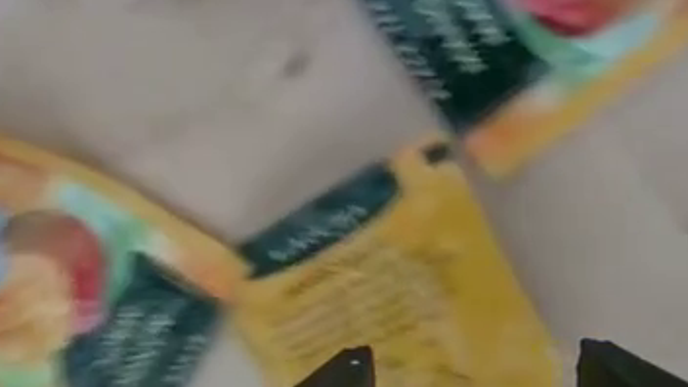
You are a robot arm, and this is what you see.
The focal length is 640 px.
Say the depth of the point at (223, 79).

I'd say 5.5 in.

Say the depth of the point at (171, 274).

I'd say 5.7 in.

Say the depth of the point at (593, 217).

I'd say 5.2 in.

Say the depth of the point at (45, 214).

I'd say 5.6 in.

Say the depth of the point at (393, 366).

I'd say 5.2 in.

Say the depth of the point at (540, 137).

I'd say 5.1 in.

